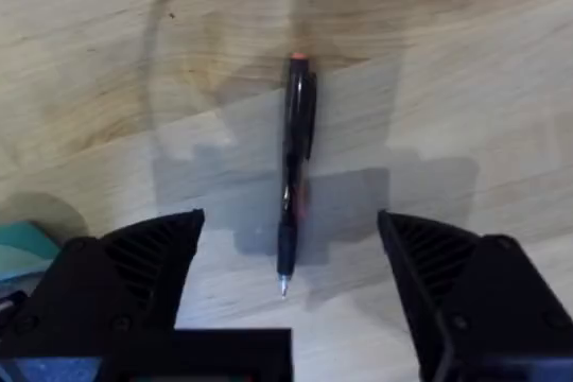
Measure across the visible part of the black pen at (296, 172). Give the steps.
Actual size: about 13.2 cm
Edges: (290, 278), (303, 55)
Apparent size = sqrt((303 - 290)^2 + (278 - 55)^2) = 223 px
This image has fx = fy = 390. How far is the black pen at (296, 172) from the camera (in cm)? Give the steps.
Distance = focal length * actual size / apparent size = 390 * 13.2 / 223 = 23.1 cm
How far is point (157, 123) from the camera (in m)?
0.216
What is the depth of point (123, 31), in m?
0.200
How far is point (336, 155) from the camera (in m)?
0.223
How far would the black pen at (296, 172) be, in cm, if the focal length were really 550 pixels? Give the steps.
Distance = focal length * actual size / apparent size = 550 * 13.2 / 223 = 32.6 cm
